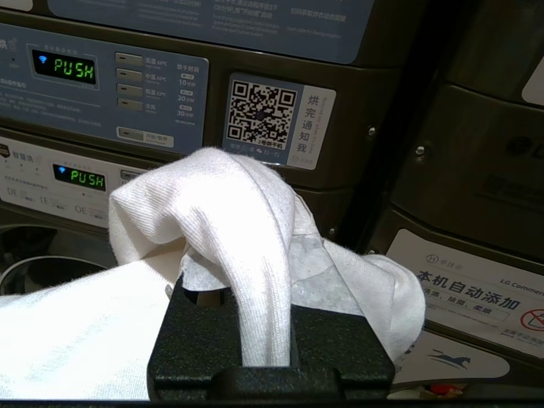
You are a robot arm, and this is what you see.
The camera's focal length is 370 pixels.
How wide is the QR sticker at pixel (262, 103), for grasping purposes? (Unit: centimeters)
Approximately 6.1 cm.
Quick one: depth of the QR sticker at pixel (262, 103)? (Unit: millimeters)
I'd say 351 mm.
